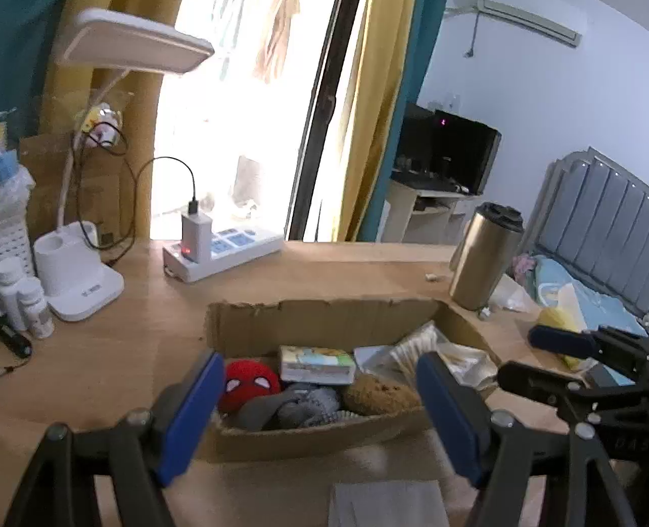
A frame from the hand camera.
1. Report the depth value at the tissue pack at (316, 364).
Approximately 0.252 metres.
2. Ranking the red spider-face plush ball at (250, 388) and the low cardboard box at (319, 315) by distance from the camera, which comes out farther?
Probably the low cardboard box.
3. I'd like to know how much farther the surface at (552, 198) is than the surface at (402, 185) from where the camera is.
Roughly 0.360 metres farther from the camera.
4. Depth reading at the brown plush at (378, 394)?
The depth is 0.242 metres.
5. How much distance separates the camera from the surface at (535, 233)?
I'd estimate 1.812 metres.
6. Need the camera-distance difference: the surface at (220, 206) minus the surface at (107, 223).
About 1.565 metres further away.
7. How far is the surface at (107, 245) from me, looking through this camera?
Maybe 0.387 metres.
8. Depth estimate for the surface at (175, 339), please.
Roughly 0.291 metres from the viewpoint.
